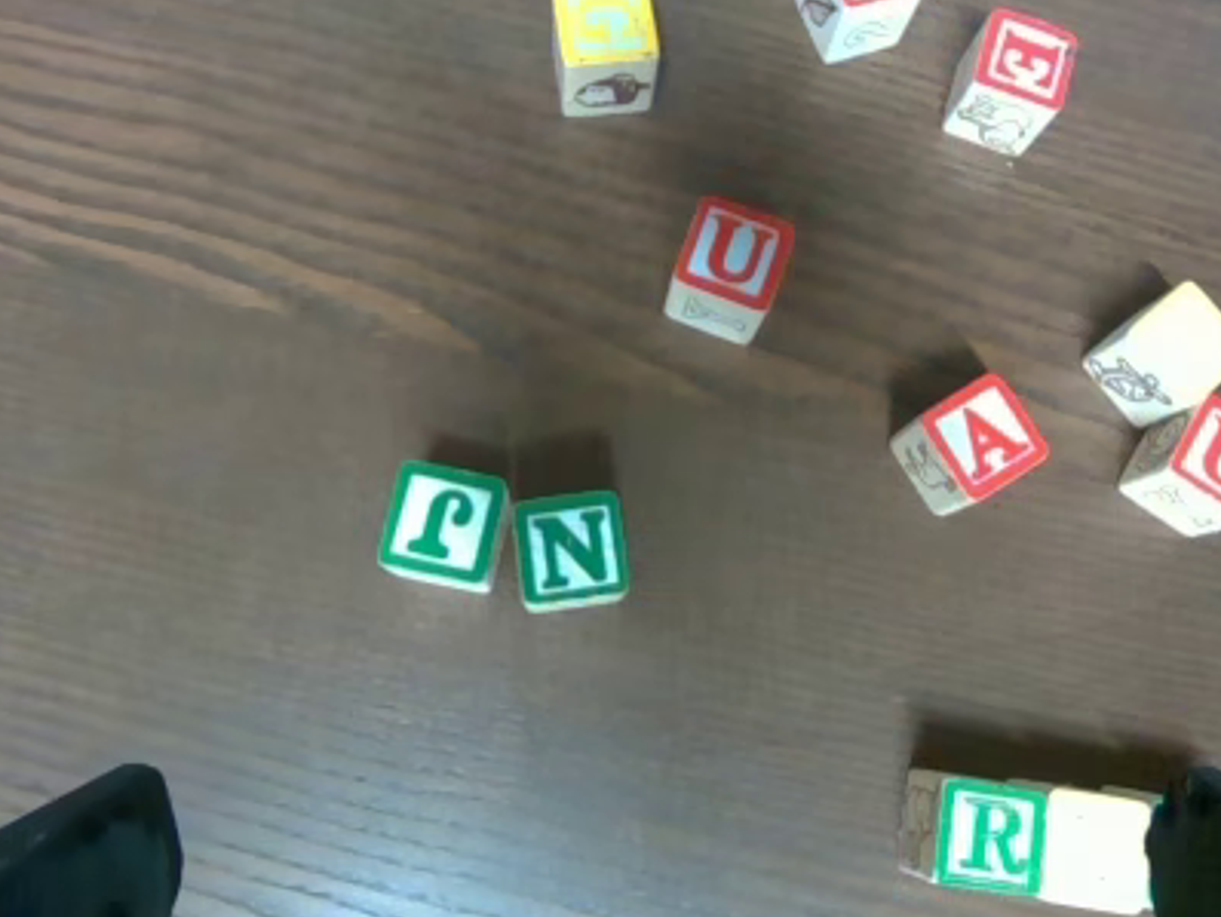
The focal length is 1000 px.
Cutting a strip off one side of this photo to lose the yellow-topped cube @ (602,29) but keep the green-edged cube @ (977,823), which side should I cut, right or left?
Left
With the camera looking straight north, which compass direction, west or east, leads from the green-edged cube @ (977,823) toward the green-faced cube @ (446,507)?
West
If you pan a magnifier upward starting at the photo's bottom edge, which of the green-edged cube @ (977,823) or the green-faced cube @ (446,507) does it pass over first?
The green-edged cube
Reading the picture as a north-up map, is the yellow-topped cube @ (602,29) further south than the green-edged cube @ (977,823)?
No
